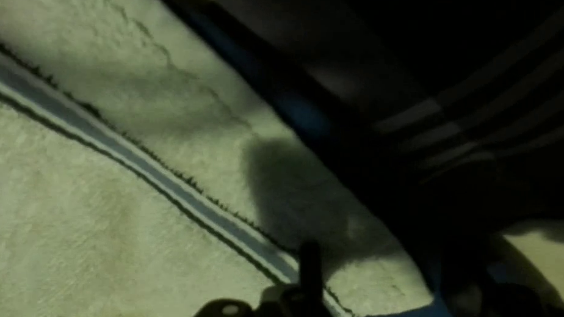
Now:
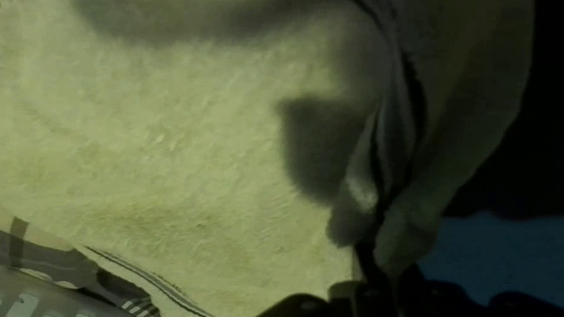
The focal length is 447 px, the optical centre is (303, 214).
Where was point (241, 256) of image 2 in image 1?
out of view
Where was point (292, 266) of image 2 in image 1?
out of view
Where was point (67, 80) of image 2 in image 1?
out of view
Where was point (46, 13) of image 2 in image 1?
out of view
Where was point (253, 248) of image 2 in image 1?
out of view
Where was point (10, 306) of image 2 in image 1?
out of view
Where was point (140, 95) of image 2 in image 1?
out of view
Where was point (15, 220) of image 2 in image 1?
out of view
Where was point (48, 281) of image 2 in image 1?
out of view
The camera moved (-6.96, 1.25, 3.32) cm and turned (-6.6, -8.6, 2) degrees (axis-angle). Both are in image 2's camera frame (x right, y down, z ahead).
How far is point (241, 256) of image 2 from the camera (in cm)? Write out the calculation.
Match in image 1: out of view, so can't triangulate
Depth ≈ 21.2 cm
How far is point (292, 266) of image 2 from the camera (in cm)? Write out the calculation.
Match in image 1: out of view, so can't triangulate
Depth ≈ 21.2 cm
